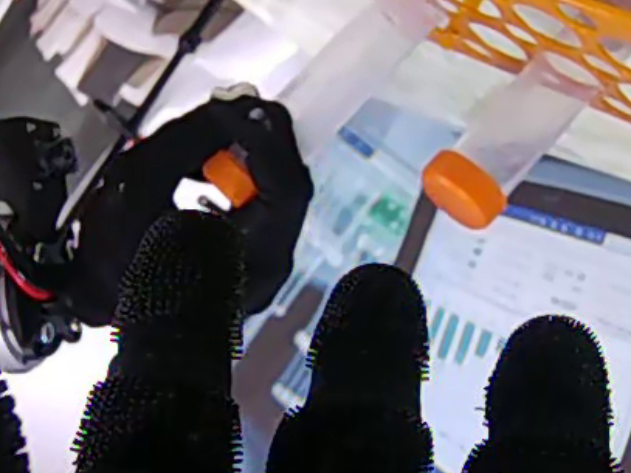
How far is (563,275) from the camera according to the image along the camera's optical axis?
2.743ft

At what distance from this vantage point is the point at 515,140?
335 millimetres

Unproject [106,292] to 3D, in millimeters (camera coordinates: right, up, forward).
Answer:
(-88, -24, 352)

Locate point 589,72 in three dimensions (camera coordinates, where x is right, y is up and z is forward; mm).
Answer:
(106, 63, 337)

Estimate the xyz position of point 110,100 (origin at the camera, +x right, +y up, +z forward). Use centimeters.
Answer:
(-40.0, 26.4, 166.4)

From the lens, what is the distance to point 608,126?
22.71 inches

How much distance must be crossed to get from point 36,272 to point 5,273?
0.042 ft

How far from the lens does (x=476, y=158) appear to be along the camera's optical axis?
32.9 cm

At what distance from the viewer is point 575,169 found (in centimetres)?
88.9

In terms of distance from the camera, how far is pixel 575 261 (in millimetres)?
833

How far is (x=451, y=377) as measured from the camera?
86.3cm

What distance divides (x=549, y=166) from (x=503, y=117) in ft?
1.981

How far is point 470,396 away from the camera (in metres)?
0.834

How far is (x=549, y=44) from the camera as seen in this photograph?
1.104 feet
